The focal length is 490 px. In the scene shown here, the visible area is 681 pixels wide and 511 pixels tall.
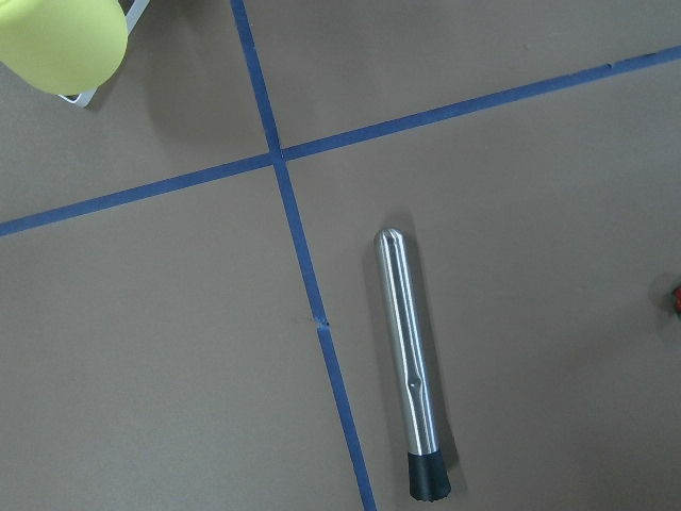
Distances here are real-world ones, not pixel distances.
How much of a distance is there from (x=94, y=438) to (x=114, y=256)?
0.490 ft

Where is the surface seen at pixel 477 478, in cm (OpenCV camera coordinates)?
(11.1, 17.9, 40.2)

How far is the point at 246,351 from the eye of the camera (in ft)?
1.30

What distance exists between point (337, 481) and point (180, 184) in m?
0.27

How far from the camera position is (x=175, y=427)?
39.9 cm

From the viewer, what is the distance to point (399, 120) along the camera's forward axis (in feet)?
1.26

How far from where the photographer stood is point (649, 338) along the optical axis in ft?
1.29

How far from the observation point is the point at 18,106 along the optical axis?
382 millimetres

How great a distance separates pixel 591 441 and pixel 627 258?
151 mm

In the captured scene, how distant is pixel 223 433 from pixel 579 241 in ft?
1.06

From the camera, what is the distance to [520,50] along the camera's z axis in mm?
379

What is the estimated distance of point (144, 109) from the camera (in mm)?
382

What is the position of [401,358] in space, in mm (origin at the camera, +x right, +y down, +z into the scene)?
(47, 78, 385)

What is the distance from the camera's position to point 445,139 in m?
0.38

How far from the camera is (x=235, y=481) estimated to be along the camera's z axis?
15.85 inches

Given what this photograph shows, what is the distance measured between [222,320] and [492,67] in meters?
0.29

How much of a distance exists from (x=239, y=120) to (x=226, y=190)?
0.05 metres

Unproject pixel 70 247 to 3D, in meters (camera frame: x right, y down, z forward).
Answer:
(-0.213, -0.009, 0.390)
